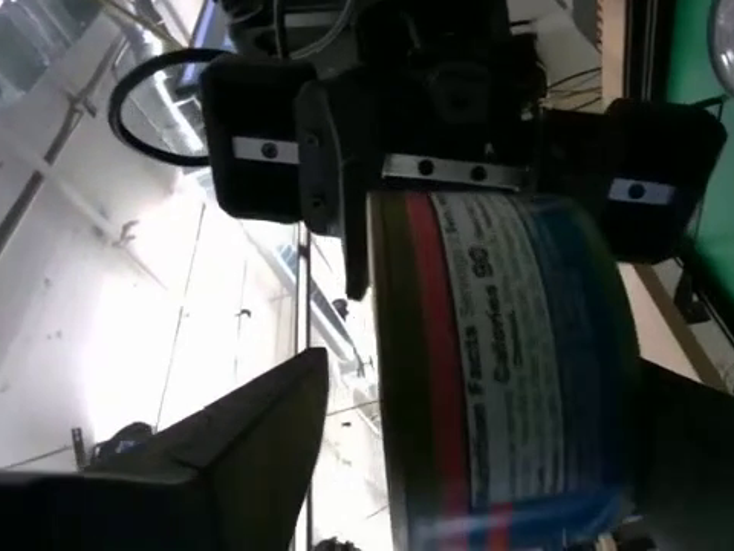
From the viewpoint of this photo, pixel column 436, row 92 is 18 centimetres away.
Looking through the camera, pixel column 728, row 57 is about 34 centimetres away.
Pixel column 201, row 391 lies at roughly 364 centimetres from the camera.
The estimated depth of pixel column 153, row 101 from the camera is 376 centimetres.
The scene depth at pixel column 621, row 443 is 8 centimetres.
Comparing how far pixel column 587, row 218 and pixel column 146, row 391 are from the camera, the farther is pixel column 146, row 391.
